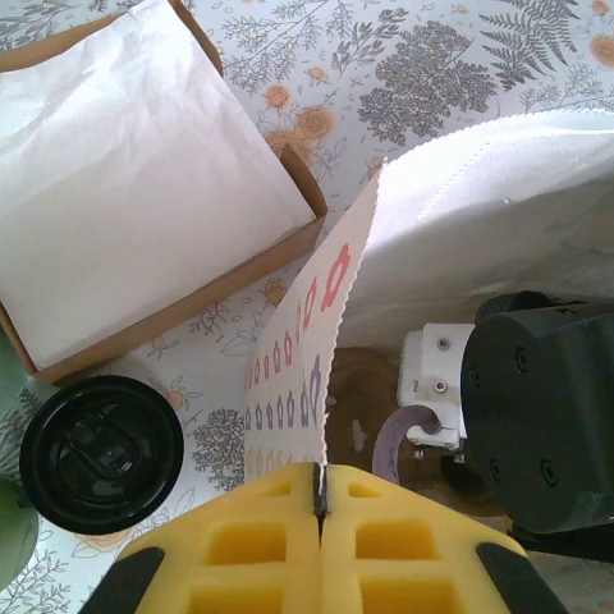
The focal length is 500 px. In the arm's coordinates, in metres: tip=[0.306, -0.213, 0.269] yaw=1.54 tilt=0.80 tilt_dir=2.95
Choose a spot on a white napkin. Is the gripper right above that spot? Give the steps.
White napkin: pixel (105, 175)
Where the gripper would land: (256, 484)
Offset right in the image ~ -0.107 m
Offset up in the image ~ 0.195 m
Image right, in the arm's axes = (cos(yaw), sin(yaw)) = (cos(1.54), sin(1.54)) = (0.031, 1.000)
Image up, in the arm's axes = (-sin(yaw), cos(yaw)) = (-1.000, 0.031)
Move = offset right * image right + offset up * image up = -0.107 * (0.031, 1.000) + 0.195 * (-1.000, 0.031) = (-0.198, -0.101) m
Target = tip + move = (0.306, -0.213) + (-0.198, -0.101) = (0.108, -0.314) m
Distance to move = sqrt((-0.198)**2 + (-0.101)**2) = 0.222 m
Lined up (within 0.02 m)? 0.222 >= 0.02, so no
